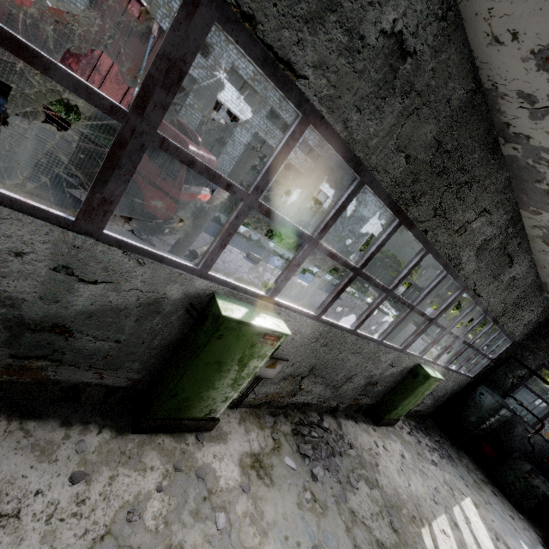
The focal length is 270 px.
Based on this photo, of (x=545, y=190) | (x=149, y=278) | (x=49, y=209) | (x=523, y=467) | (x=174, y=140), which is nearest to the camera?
(x=49, y=209)

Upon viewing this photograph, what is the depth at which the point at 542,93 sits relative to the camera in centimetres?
329

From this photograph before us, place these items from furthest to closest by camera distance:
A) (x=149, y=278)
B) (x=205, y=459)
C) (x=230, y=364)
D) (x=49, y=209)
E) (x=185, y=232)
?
(x=185, y=232) > (x=205, y=459) > (x=230, y=364) > (x=149, y=278) > (x=49, y=209)

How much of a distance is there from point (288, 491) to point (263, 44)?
6.61 metres

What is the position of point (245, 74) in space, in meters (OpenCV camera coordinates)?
(-2.37, -16.53, 22.66)

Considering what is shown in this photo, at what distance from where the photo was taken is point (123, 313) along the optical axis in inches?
138

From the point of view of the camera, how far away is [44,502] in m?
3.02

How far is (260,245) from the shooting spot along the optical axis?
20562 millimetres

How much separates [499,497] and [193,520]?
512 inches

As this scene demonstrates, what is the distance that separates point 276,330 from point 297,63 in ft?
10.8

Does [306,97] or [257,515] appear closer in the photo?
[306,97]

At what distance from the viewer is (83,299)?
3.21 meters

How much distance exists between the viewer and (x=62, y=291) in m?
3.05

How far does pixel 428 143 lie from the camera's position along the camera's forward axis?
3979 millimetres

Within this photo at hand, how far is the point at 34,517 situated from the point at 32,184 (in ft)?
28.5

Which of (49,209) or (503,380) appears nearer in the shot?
(49,209)

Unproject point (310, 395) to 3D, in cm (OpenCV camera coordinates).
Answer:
(90, 305, 695)

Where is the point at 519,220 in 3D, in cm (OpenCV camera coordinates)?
(560, -125, 628)

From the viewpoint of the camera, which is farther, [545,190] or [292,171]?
[292,171]

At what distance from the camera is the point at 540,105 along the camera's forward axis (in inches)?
136

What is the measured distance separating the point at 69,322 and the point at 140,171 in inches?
229

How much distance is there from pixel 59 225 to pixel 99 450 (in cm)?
306

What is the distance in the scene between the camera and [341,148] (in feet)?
11.5
